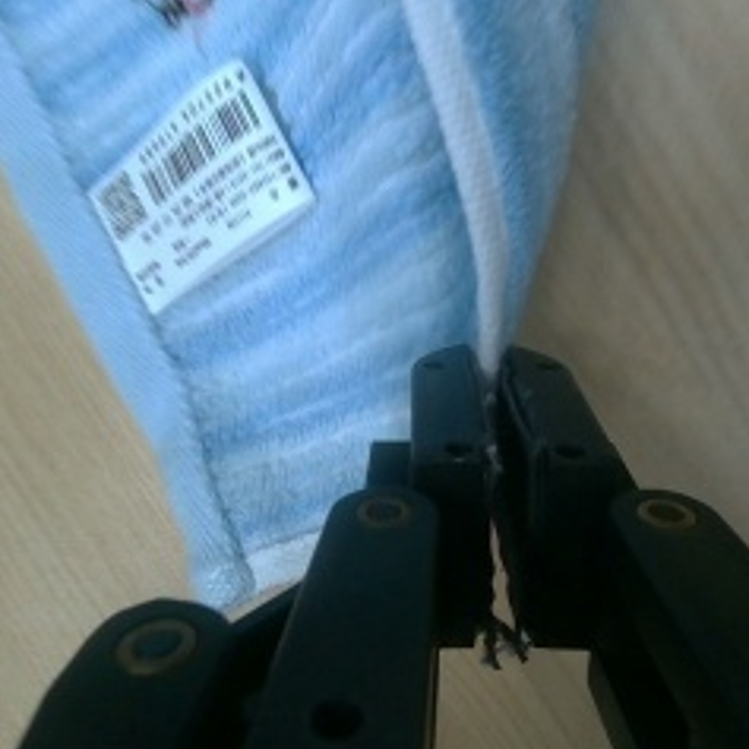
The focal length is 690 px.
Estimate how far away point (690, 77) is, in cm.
12.1
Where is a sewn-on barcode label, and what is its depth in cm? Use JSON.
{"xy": [203, 181], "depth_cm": 13.0}
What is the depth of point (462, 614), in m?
0.08
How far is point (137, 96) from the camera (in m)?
0.13
